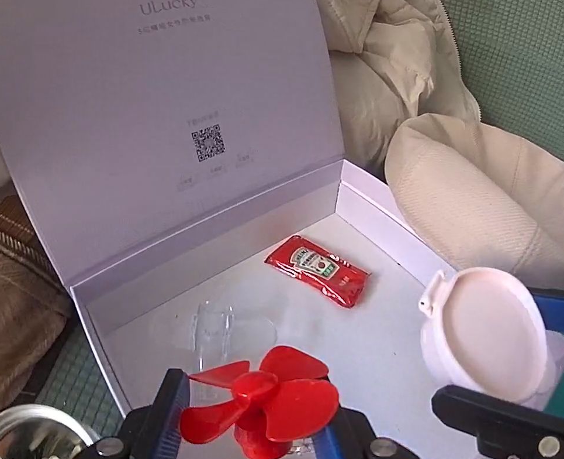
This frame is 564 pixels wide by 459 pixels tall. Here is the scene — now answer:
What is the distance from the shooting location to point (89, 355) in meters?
0.201

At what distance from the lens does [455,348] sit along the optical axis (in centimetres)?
11.1

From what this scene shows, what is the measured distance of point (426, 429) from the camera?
0.581 feet

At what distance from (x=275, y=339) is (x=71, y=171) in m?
0.157

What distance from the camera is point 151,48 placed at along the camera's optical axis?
0.171m

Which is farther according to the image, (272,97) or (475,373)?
(272,97)

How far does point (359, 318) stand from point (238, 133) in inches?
5.63

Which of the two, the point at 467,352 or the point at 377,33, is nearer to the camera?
the point at 467,352

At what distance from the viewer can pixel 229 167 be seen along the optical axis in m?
0.220

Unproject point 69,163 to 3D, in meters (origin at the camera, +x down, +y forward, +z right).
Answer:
(-0.038, 0.161, -0.108)

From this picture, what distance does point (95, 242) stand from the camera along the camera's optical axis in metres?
0.181

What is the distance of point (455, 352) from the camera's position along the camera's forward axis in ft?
0.357

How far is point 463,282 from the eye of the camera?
127 millimetres

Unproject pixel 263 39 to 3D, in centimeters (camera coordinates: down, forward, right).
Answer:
(-12.3, 20.9, -0.9)

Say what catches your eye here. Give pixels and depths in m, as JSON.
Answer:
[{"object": "open white box", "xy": [119, 315], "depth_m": 0.210}, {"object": "red fan propeller", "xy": [265, 403], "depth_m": 0.094}]

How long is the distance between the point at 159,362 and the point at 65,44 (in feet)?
0.632

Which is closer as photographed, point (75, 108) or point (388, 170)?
point (75, 108)

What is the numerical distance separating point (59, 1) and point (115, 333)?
20.7 centimetres
